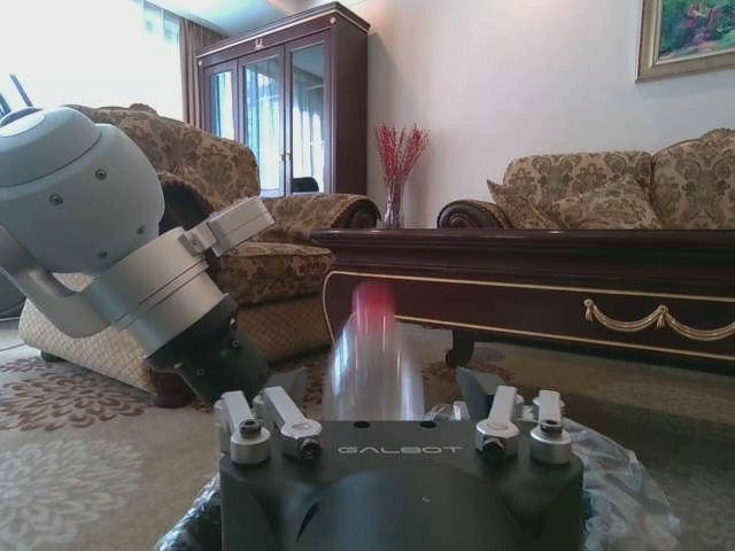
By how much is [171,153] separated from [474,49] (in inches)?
83.33

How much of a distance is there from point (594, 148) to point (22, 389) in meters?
2.92

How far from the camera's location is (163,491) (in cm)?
86.2

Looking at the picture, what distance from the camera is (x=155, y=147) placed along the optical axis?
70.91 inches

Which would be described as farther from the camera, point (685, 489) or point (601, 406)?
point (601, 406)

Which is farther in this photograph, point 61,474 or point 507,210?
point 507,210

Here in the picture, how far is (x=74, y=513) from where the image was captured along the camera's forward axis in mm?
790

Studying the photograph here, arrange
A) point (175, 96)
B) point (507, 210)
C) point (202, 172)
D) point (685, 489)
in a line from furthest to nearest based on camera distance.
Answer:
point (175, 96) → point (507, 210) → point (202, 172) → point (685, 489)

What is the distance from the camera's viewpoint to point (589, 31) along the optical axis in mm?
2563

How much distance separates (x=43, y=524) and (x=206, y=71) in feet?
12.73

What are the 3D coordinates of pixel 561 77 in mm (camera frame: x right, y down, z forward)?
(1187, -1205, 2671)

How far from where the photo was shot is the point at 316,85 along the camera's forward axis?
10.713ft

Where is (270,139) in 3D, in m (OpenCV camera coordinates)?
(-0.727, -1.103, 3.557)

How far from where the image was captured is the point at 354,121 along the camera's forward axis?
3301mm

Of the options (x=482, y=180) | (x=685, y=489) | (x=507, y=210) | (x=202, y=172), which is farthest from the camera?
(x=482, y=180)

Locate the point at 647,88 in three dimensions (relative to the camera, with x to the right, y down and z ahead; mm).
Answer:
(1555, -1038, 2437)

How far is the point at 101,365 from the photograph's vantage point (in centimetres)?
136.0

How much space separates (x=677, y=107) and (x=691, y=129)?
0.14m

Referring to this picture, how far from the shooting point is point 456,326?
948 millimetres

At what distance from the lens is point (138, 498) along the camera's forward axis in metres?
0.83

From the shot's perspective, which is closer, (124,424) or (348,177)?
(124,424)

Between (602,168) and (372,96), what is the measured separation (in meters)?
1.79

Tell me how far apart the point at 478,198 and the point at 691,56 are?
4.313 feet
